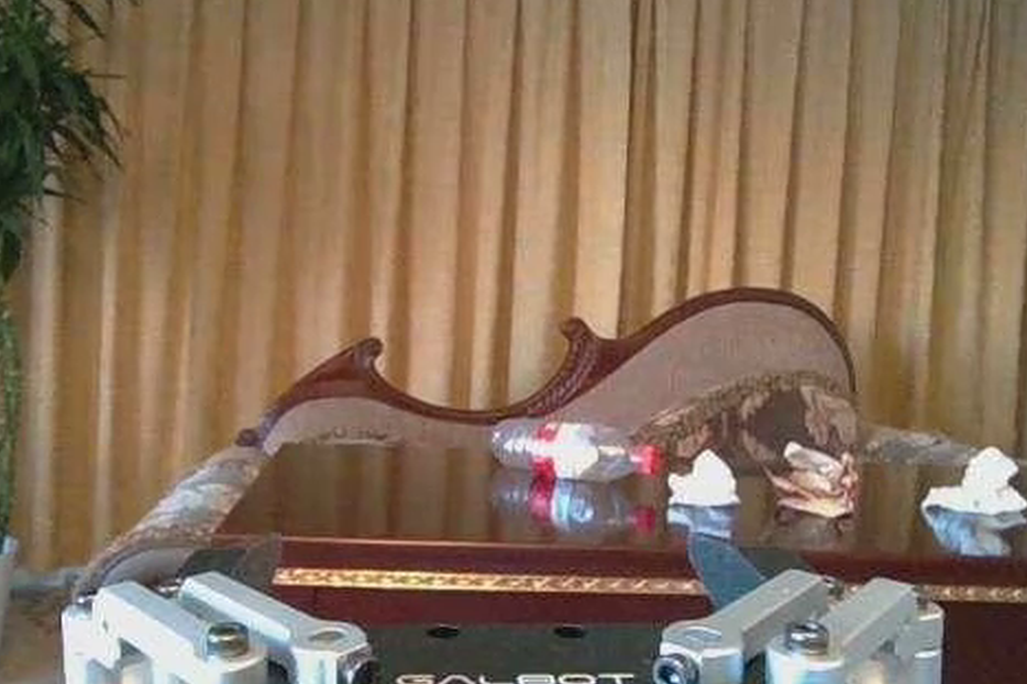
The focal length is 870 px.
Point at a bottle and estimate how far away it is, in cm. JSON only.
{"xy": [555, 449], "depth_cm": 100.7}
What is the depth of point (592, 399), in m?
2.366
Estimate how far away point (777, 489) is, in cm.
94.1
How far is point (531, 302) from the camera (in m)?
2.890
